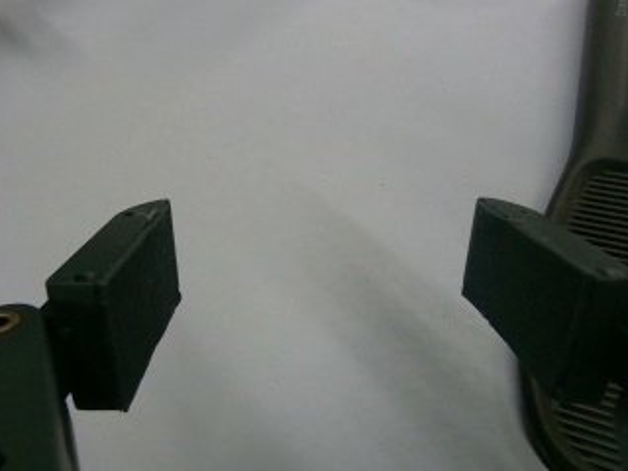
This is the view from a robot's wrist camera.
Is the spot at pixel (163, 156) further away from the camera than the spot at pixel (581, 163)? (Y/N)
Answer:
Y
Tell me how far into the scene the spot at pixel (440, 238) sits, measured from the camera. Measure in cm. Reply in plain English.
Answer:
The spot at pixel (440, 238) appears at a camera distance of 16.0 centimeters.
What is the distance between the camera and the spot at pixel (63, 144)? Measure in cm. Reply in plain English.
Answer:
In camera coordinates, the spot at pixel (63, 144) has a depth of 23.0 centimeters.
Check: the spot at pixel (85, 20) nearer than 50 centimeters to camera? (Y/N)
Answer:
Y
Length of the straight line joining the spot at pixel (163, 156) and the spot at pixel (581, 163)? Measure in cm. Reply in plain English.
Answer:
As the crow flies, the spot at pixel (163, 156) to the spot at pixel (581, 163) is 17.8 centimeters.
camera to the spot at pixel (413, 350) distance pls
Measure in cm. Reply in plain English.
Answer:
The photo places the spot at pixel (413, 350) at a depth of 14.3 centimeters.
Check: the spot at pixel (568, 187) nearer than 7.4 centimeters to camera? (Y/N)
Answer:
N
